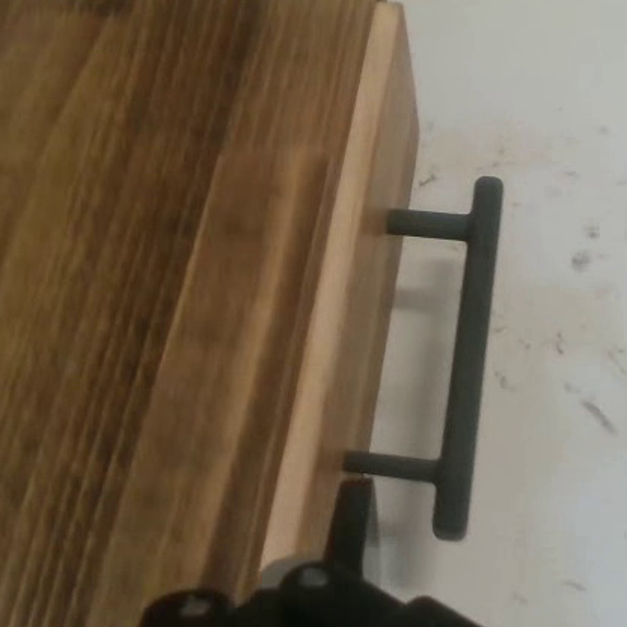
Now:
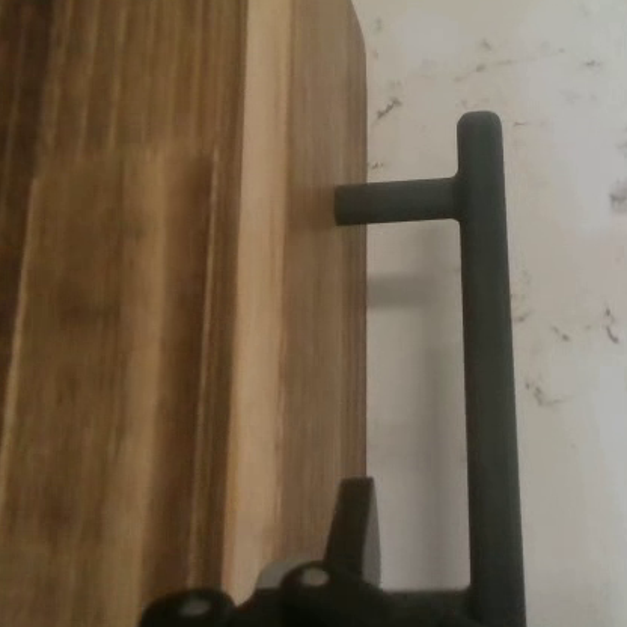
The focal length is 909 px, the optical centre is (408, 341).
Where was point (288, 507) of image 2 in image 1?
[339, 369]
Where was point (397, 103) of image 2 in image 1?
[434, 178]
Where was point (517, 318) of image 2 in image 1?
[495, 329]
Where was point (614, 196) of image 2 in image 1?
[575, 260]
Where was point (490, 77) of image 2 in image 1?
[501, 171]
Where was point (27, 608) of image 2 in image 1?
[184, 383]
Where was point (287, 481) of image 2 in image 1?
[341, 354]
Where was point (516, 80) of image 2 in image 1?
[519, 176]
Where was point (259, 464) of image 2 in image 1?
[329, 335]
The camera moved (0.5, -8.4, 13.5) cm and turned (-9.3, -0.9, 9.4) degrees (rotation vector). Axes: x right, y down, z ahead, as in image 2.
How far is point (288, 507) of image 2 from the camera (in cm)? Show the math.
Same point in image 1: (339, 369)
Lens distortion: small
Without the rotation = (339, 369) rotated by (9.3, 0.9, -9.4) degrees = (346, 231)
Parallax in y = 231 − 507 = -276 px
Pixels from centre = 231 − 341 = -110 px
Depth = (focal length × move down − pixels from centre × move ahead) ÷ parallax = (909 × (-8.4) − (-110) × 13.5) ÷ (-276) = (-7635.6 − (-1485)) ÷ (-276) = -6150.6 ÷ (-276) = 22.3 cm
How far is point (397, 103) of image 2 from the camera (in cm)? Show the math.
Same point in image 1: (434, 178)
Lens distortion: small
Without the rotation = (434, 178) rotated by (9.3, 0.9, -9.4) degrees = (409, 17)
Parallax in y = 17 − 103 = -86 px
Pixels from centre = 17 − 341 = -324 px
Depth = (focal length × move down − pixels from centre × move ahead) ÷ parallax = (909 × (-8.4) − (-324) × 13.5) ÷ (-86) = (-7635.6 − (-4374)) ÷ (-86) = -3261.6 ÷ (-86) = 37.9 cm
